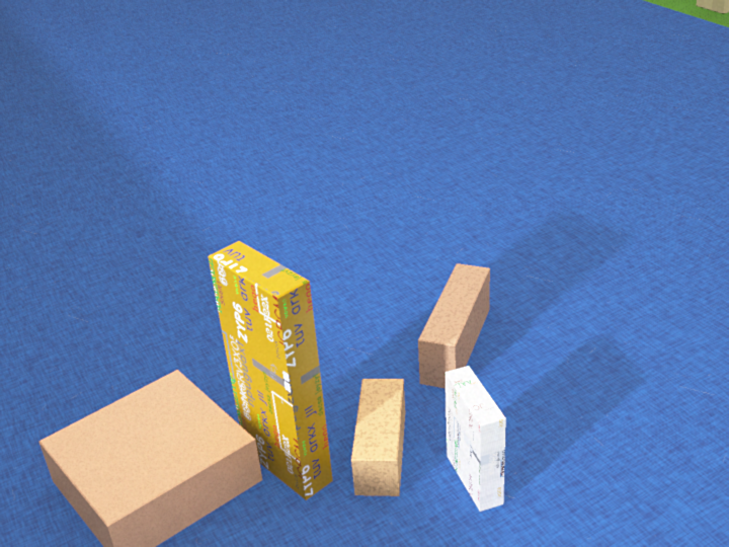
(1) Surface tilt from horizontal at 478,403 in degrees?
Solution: 0°
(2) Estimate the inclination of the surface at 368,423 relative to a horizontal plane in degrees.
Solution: 0°
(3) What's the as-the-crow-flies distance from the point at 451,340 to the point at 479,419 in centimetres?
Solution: 12.4cm
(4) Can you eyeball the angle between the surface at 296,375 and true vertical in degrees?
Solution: 0°
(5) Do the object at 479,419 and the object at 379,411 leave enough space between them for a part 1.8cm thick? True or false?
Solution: true
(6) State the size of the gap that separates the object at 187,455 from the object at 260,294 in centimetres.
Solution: 0.7cm
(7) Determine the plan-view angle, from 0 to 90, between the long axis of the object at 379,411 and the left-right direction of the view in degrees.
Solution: 85°
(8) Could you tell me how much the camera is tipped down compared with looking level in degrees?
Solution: 33°
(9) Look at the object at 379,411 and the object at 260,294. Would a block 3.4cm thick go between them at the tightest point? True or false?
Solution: false
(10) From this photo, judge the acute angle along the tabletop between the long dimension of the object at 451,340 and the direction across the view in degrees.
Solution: 70°
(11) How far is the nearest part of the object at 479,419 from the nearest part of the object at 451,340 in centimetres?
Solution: 6.2cm
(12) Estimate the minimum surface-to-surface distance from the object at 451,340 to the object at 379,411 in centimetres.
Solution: 3.4cm
